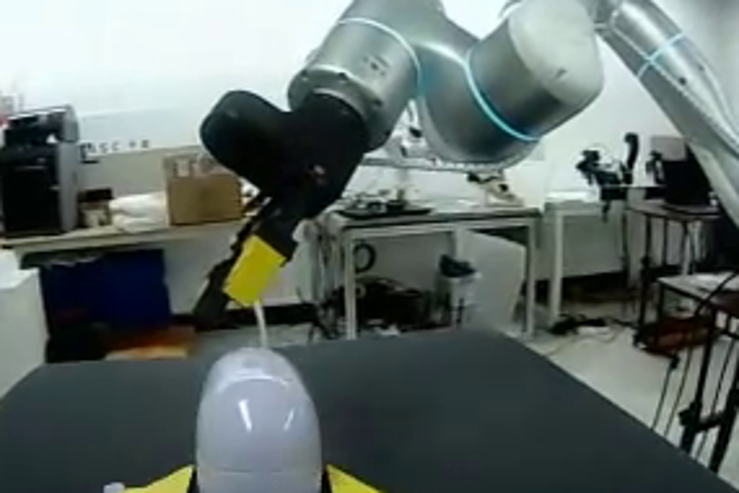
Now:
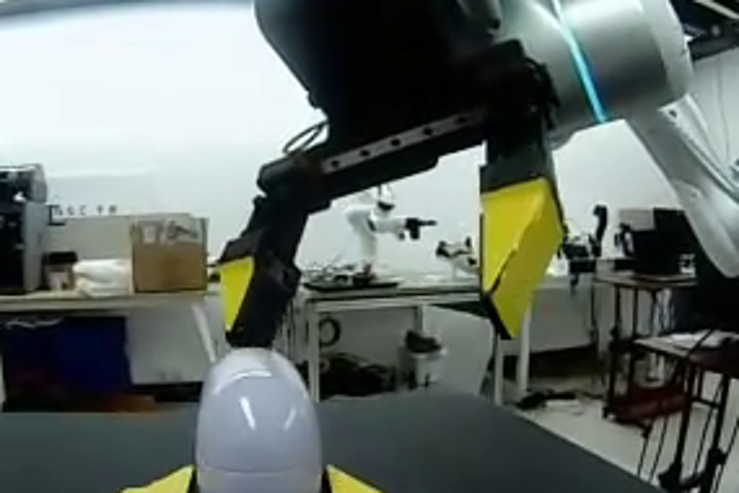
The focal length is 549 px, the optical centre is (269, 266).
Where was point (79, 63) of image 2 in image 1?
[102, 2]
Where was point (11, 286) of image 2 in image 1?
[49, 227]
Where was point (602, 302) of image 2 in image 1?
[633, 229]
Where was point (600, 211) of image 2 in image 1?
[631, 138]
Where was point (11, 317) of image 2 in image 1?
[51, 257]
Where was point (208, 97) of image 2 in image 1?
[235, 28]
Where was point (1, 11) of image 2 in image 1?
out of view
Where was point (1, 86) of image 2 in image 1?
[25, 31]
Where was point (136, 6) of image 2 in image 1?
out of view
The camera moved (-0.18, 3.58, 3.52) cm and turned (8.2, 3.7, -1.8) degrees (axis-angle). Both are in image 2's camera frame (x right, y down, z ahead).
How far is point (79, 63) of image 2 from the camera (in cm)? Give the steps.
Match in image 1: (102, 2)
Lens distortion: too large to triangulate
Estimated depth ~ 304.5 cm
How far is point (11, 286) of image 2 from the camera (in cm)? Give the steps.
Match in image 1: (49, 227)
Lens distortion: too large to triangulate
Estimated depth ~ 254.9 cm
